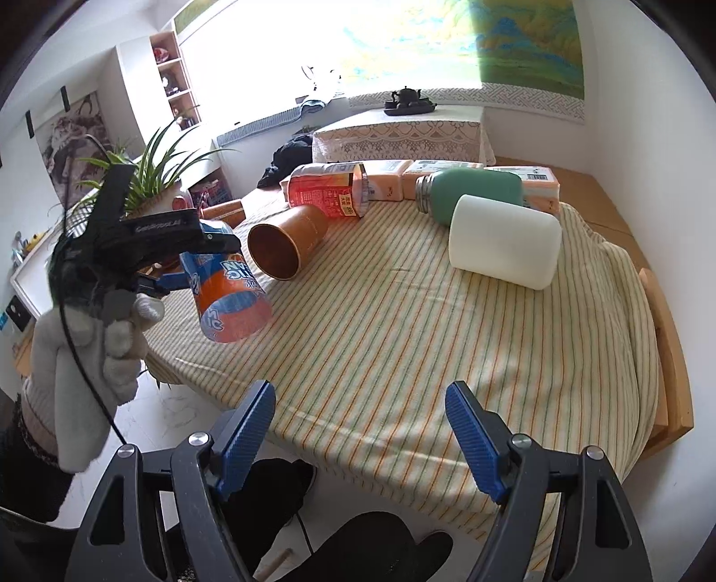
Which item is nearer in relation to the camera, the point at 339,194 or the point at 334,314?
the point at 334,314

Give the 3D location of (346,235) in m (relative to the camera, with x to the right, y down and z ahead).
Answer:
(-0.018, -0.098, 0.355)

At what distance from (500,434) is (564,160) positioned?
72.65 inches

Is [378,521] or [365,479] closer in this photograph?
[365,479]

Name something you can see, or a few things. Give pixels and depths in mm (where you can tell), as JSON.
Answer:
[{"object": "striped tablecloth", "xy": [402, 336], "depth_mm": 229}, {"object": "white cup", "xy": [505, 241], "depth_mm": 203}, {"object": "green flask", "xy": [470, 197], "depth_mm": 226}, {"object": "red cup", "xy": [331, 190], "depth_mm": 336}, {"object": "orange metal cup", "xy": [286, 241]}]

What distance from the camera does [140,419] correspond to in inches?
41.03

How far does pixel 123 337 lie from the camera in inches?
5.77

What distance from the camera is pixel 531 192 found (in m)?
0.28

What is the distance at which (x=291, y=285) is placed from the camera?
30.6 cm

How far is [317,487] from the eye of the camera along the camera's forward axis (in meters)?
0.77

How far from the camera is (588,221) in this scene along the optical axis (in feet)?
2.61

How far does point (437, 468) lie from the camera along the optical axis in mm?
150

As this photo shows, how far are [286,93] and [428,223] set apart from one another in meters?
2.83

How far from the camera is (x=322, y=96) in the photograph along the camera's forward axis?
57.15 inches

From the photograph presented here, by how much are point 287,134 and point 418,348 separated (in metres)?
2.18

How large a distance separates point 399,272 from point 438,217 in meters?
0.09

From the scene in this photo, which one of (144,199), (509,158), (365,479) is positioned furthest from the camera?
(509,158)

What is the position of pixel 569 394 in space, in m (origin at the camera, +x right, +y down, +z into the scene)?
(0.153, 0.061, 0.153)
